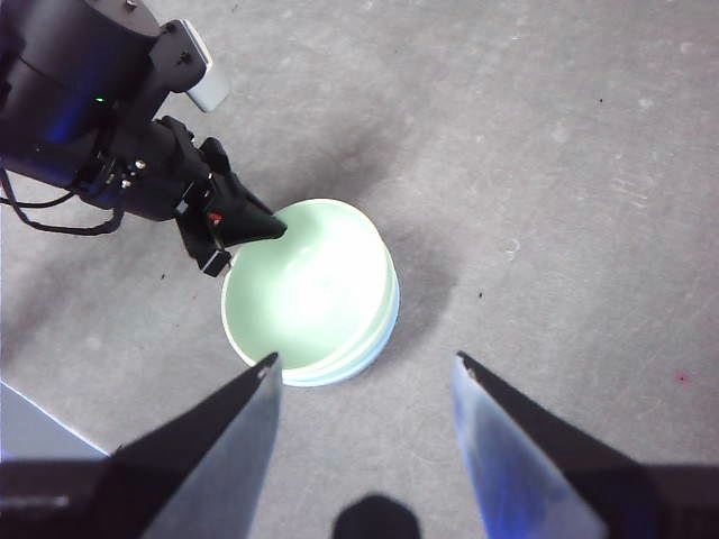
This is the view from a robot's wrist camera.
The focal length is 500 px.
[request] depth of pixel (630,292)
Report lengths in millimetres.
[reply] Roughly 411 mm.
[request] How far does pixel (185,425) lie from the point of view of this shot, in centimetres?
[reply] I'd say 9.0 cm.
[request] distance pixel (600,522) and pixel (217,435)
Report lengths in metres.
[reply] Roughly 0.060 m in a straight line.
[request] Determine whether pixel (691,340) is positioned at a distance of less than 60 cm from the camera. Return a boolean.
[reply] true
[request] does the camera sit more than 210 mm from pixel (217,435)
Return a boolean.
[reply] false
